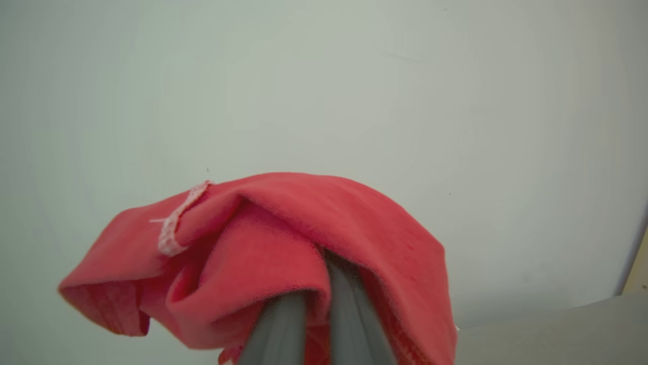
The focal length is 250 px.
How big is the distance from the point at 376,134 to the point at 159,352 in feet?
2.318

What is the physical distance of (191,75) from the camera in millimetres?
444

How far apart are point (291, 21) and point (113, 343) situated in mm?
793

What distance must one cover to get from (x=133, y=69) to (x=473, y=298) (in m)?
0.903

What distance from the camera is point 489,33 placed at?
1.587ft

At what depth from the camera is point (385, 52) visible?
0.474 m

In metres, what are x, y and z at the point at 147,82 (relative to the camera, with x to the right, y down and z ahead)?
(-0.319, -0.218, 0.437)

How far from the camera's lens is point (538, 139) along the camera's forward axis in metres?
0.539

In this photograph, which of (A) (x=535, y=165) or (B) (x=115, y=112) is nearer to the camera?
(B) (x=115, y=112)

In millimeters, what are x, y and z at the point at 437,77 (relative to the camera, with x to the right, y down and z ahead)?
(235, -256, 496)

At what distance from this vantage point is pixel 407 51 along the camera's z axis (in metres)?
0.478

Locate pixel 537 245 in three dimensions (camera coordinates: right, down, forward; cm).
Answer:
(56.3, 11.3, 62.3)

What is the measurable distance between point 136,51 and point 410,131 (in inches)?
21.21

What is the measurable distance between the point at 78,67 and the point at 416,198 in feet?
2.299

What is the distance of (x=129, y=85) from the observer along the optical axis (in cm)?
43.5

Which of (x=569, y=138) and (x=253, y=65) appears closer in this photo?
(x=253, y=65)

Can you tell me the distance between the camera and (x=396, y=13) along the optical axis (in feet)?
1.505

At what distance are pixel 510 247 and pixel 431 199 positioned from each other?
267 millimetres

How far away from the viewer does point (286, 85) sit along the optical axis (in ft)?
1.537

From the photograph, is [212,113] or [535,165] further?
[535,165]

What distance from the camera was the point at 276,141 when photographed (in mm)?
490
